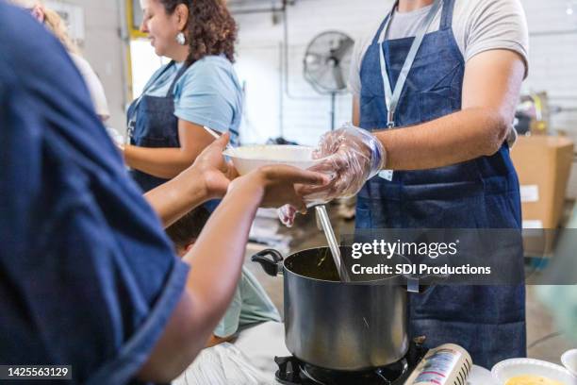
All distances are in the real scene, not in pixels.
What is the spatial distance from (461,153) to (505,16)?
0.30 m

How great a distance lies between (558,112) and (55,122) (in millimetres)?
4884

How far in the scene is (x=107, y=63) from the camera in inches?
118

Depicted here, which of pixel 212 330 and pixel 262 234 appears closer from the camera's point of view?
pixel 212 330

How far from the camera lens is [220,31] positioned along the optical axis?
147 cm

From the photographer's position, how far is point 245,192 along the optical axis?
52 cm

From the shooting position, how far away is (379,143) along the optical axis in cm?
97

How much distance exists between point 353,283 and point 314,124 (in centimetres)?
519

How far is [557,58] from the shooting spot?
439cm

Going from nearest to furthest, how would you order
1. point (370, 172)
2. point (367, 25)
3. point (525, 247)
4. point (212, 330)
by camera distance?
point (212, 330) < point (370, 172) < point (525, 247) < point (367, 25)

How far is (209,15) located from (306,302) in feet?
3.51

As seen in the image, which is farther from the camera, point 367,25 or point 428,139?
point 367,25

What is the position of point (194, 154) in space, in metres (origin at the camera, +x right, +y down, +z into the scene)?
(-0.28, -0.11, 1.41)

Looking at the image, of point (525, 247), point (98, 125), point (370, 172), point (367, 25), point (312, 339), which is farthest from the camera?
point (367, 25)

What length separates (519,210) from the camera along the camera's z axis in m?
1.15

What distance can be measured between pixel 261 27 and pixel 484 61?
5.29m

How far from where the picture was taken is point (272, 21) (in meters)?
5.81

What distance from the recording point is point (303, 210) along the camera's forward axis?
760 mm

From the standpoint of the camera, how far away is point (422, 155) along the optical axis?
3.21ft

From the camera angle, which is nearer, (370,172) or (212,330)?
(212,330)

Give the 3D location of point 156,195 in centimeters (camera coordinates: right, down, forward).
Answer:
(-20, 0, 72)

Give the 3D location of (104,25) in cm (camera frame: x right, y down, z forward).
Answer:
(-119, -108, 307)

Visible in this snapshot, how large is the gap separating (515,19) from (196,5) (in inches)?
35.4
